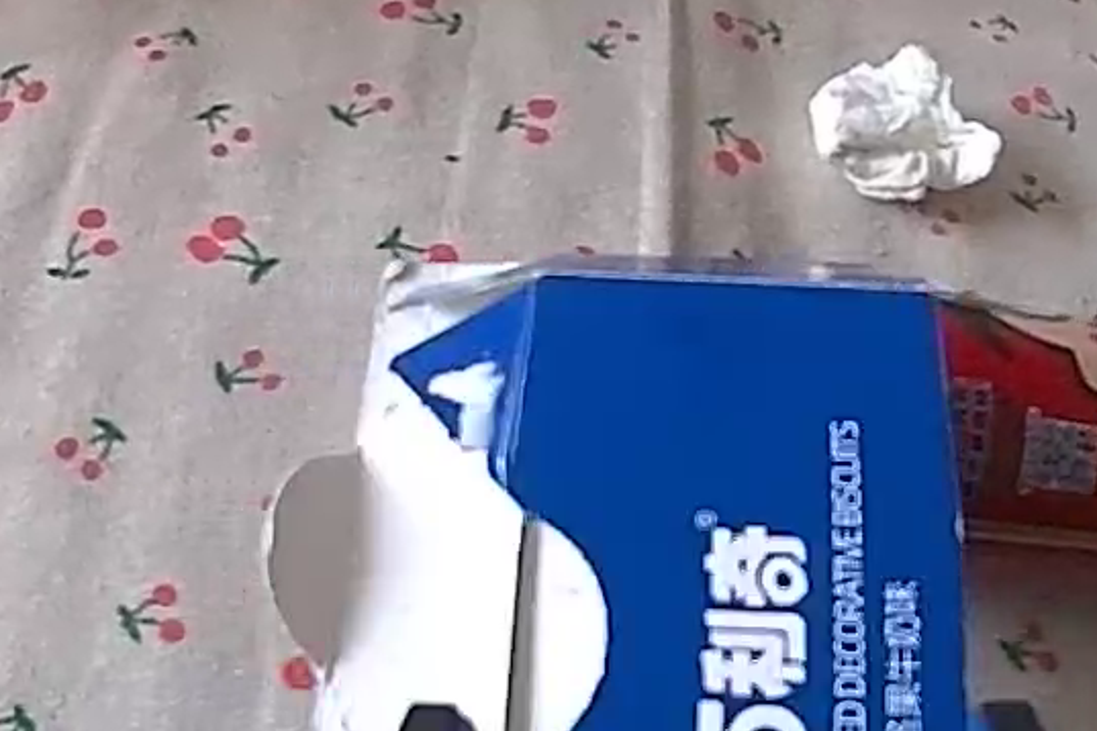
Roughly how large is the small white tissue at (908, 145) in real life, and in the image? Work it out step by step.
Actual span: about 3.5 cm
Edge pixels: (847, 70), (944, 188)
Span in the image = sqrt((944 - 847)^2 + (188 - 70)^2) = 153 px
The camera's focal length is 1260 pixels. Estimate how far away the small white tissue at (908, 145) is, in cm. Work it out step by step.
Distance = focal length * actual span / span in the image = 1260 * 3.5 / 153 = 28.8 cm
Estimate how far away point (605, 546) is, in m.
0.124
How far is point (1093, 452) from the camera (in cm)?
19.5
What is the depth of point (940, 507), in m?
0.129
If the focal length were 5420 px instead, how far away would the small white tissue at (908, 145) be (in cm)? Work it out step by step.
Distance = focal length * actual span / span in the image = 5420 * 3.5 / 153 = 124.0 cm
